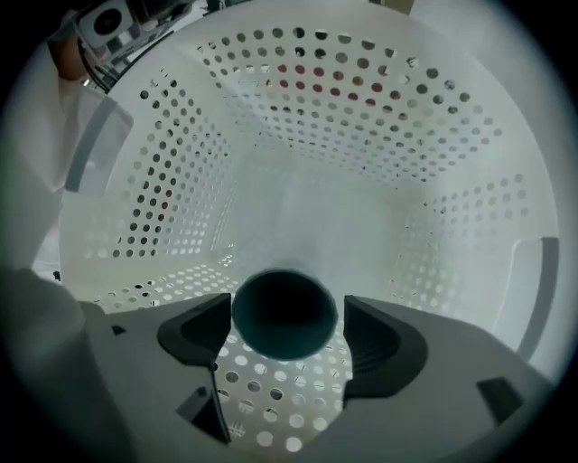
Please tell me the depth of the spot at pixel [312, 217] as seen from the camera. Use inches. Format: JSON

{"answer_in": 8.7}

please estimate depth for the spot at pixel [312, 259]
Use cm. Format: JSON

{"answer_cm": 21.9}

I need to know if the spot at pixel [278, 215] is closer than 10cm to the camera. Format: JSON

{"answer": false}

